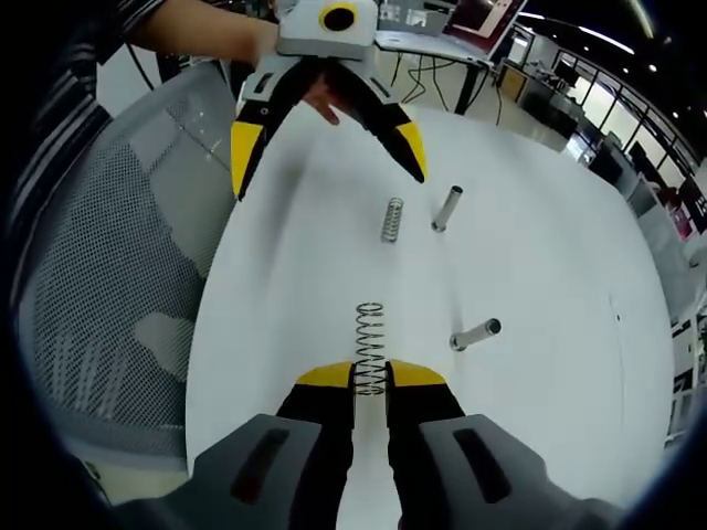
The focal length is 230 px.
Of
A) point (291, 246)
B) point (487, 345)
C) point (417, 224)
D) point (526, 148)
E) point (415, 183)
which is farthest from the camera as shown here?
point (526, 148)

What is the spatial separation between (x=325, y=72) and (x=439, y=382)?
0.762 feet

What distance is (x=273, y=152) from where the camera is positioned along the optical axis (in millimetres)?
296

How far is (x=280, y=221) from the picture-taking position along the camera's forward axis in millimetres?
233

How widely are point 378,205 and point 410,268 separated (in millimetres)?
83

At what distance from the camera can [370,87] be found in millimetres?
149

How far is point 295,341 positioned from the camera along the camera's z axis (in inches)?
6.83

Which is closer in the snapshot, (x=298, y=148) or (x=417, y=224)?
(x=417, y=224)

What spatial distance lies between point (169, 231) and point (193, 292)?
7.4cm

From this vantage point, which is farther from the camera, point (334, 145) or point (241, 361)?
point (334, 145)

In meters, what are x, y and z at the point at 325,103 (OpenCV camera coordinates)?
(-0.038, -0.156, 0.192)

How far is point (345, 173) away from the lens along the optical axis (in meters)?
0.28

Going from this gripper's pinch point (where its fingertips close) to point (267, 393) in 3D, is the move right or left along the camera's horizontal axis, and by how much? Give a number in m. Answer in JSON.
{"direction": "left", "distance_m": 0.078}

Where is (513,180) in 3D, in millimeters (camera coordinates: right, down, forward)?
(254, -135, 321)

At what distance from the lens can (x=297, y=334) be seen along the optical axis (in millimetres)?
177

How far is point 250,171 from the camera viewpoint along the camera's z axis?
0.391ft

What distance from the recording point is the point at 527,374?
167 mm

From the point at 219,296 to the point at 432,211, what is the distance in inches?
9.56

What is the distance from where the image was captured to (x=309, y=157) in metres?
0.29

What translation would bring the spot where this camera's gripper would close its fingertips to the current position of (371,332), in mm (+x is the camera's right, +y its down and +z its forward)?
(3, -3, 58)

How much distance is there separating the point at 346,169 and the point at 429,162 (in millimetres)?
123

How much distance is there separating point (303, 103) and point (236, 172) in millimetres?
401

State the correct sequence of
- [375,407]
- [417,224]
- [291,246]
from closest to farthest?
1. [375,407]
2. [291,246]
3. [417,224]

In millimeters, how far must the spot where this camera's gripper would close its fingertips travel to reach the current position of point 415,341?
69

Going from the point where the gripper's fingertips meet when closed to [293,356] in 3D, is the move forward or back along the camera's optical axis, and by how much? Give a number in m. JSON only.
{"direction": "forward", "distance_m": 0.042}

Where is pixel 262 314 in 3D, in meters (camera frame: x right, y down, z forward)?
(-0.086, 0.046, 0.182)

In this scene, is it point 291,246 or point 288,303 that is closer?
point 288,303
